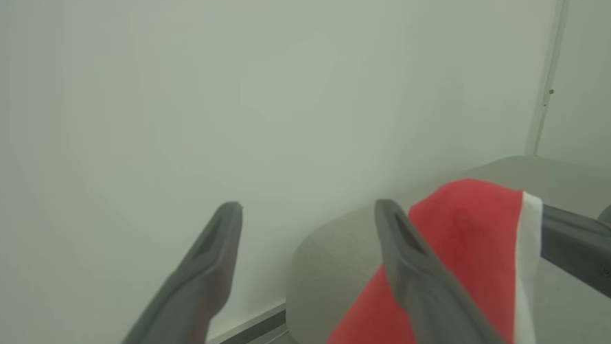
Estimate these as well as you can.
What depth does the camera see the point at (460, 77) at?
1126 mm
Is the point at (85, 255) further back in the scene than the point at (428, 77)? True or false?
false
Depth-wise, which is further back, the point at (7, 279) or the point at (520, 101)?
the point at (520, 101)
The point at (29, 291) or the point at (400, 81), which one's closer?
the point at (29, 291)
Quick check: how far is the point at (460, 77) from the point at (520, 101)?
600 mm
